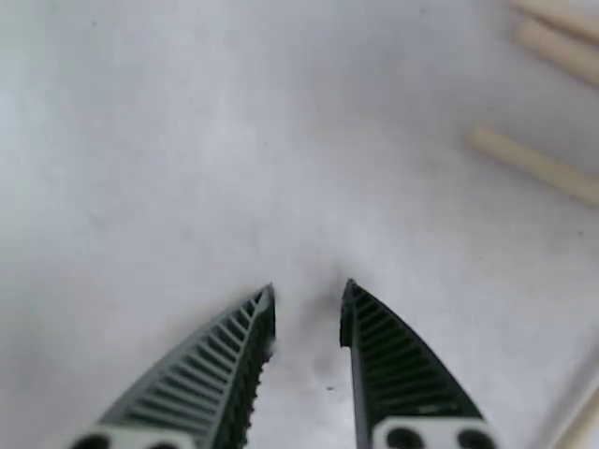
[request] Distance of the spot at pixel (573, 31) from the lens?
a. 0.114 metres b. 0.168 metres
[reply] a
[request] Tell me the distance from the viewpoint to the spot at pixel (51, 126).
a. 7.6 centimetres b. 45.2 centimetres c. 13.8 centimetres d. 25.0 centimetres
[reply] c
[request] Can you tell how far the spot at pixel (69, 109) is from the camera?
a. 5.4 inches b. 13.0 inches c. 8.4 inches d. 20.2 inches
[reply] a
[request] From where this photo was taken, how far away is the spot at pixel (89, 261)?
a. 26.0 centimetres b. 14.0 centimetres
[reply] b
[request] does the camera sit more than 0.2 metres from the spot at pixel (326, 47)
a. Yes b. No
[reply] b
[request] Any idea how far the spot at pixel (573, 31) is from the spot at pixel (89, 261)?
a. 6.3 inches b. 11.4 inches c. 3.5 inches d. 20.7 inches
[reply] a
